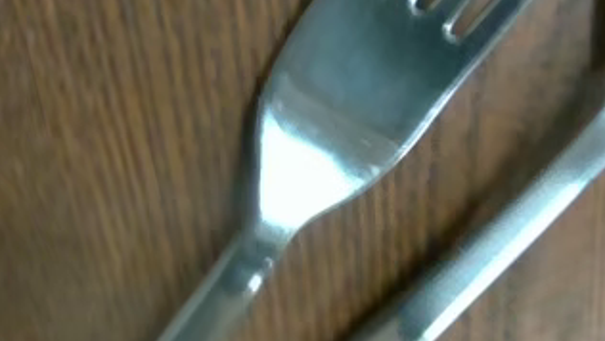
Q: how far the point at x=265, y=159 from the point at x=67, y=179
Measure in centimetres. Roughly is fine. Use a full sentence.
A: Measured point to point, the point at x=265, y=159 and the point at x=67, y=179 are 3 cm apart.
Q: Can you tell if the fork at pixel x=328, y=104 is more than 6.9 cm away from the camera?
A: Yes.
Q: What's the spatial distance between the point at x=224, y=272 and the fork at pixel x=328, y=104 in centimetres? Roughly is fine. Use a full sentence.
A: The vector from the point at x=224, y=272 to the fork at pixel x=328, y=104 has a length of 3 cm.
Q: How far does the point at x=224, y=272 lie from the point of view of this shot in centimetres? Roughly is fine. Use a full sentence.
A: Judging by eye, the point at x=224, y=272 is 11 cm from the camera.
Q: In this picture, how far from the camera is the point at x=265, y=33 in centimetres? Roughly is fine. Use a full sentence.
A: The point at x=265, y=33 has a depth from the camera of 10 cm.
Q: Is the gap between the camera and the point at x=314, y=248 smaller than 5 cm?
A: No.
